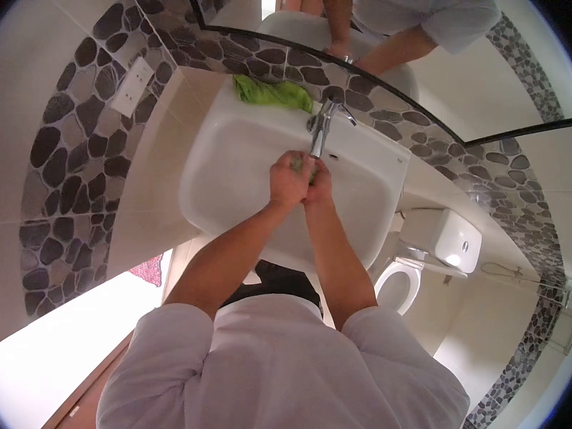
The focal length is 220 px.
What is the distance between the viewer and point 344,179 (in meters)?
0.508

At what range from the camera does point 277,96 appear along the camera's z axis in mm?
417

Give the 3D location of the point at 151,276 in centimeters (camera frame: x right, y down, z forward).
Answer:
(-88.0, 41.2, 120.9)

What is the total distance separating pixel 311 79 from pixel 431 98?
5.904ft

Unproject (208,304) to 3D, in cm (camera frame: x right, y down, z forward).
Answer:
(-12.4, 14.6, 31.8)

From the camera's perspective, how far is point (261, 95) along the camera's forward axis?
1.369 feet

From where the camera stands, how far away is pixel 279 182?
1.357ft

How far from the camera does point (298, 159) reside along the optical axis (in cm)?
41.6

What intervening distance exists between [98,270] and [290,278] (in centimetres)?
70.5

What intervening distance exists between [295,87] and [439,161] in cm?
39.9

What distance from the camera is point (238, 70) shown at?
383 mm

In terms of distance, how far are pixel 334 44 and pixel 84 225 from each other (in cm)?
71.7

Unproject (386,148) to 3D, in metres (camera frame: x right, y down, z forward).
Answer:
(0.248, -0.161, 0.483)

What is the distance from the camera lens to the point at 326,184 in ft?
1.523

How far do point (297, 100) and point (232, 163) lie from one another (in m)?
0.198

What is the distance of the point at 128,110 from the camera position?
1.062ft

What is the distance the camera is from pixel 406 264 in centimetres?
105.3

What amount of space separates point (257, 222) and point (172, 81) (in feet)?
1.433
